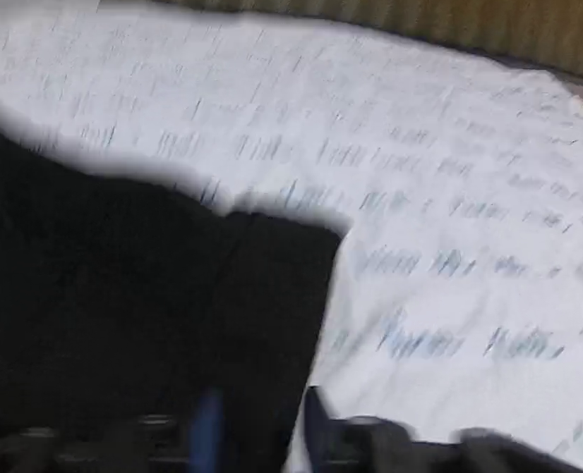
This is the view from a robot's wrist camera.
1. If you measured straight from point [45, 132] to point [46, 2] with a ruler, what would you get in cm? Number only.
95.4
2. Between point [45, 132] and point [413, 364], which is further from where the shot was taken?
point [45, 132]
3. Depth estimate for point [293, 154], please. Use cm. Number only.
39.9
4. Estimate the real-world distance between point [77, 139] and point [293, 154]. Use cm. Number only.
16.7
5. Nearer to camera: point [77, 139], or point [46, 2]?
point [77, 139]
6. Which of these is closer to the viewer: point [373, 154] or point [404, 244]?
point [404, 244]
